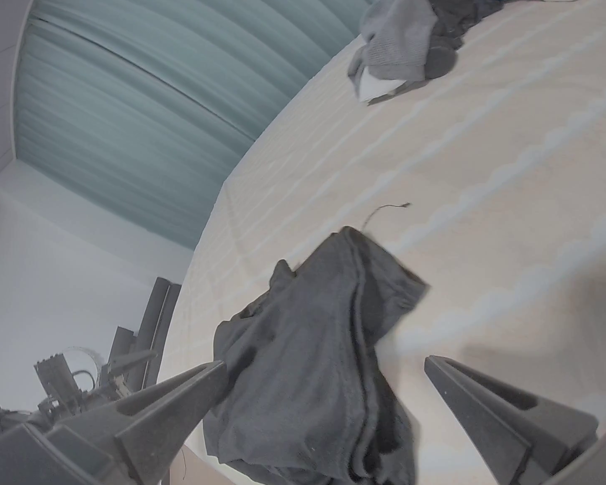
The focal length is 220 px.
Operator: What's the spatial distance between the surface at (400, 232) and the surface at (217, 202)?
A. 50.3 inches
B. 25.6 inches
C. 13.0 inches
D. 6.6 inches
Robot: A. 50.3 inches
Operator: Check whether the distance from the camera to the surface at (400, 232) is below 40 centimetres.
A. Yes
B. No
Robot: A. Yes
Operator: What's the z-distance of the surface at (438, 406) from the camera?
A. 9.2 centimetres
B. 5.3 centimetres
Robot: A. 9.2 centimetres
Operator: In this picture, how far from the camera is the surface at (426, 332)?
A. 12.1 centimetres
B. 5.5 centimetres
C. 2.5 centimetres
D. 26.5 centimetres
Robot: A. 12.1 centimetres
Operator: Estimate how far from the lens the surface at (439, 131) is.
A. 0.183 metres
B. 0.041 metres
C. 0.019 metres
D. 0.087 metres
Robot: A. 0.183 metres
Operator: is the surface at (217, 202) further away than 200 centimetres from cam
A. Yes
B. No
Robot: B. No
